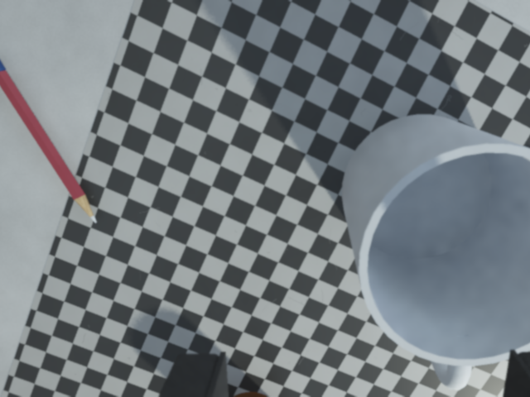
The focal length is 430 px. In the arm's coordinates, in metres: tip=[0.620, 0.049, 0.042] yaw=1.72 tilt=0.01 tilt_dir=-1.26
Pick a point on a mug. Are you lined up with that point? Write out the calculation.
Mug: at (466, 241)
Spot straight below the gripper: (342, 234)
Offset right in the image: about 0.072 m
Offset up in the image: about -0.002 m
Image right, in the arm's axes = (cos(yaw), sin(yaw)) = (cos(1.72), sin(1.72)) = (-0.149, 0.989)
Image up, in the arm's axes = (-sin(yaw), cos(yaw)) = (-0.989, -0.149)
Move = offset right * image right + offset up * image up = 0.072 * (-0.149, 0.989) + (-0.002) * (-0.989, -0.149) = (-0.009, 0.072) m
Target = tip + move = (0.620, 0.049) + (-0.009, 0.072) = (0.611, 0.121) m
Distance to move = sqrt((-0.009)^2 + 0.072^2) = 0.073 m
Lined up (within 0.02 m)? 0.073 >= 0.02, so no
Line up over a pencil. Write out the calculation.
Pencil: at (36, 130)
Spot straight below the gripper: (342, 234)
Offset right in the image: about -0.163 m
Offset up in the image: about 0.060 m
Image right, in the arm's axes = (cos(yaw), sin(yaw)) = (cos(1.72), sin(1.72)) = (-0.149, 0.989)
Image up, in the arm's axes = (-sin(yaw), cos(yaw)) = (-0.989, -0.149)
Move = offset right * image right + offset up * image up = -0.163 * (-0.149, 0.989) + 0.060 * (-0.989, -0.149) = (-0.035, -0.170) m
Target = tip + move = (0.620, 0.049) + (-0.035, -0.170) = (0.585, -0.121) m
Distance to move = sqrt((-0.035)^2 + (-0.170)^2) = 0.174 m
Lined up before the move (within 0.02 m)? 0.174 >= 0.02, so no
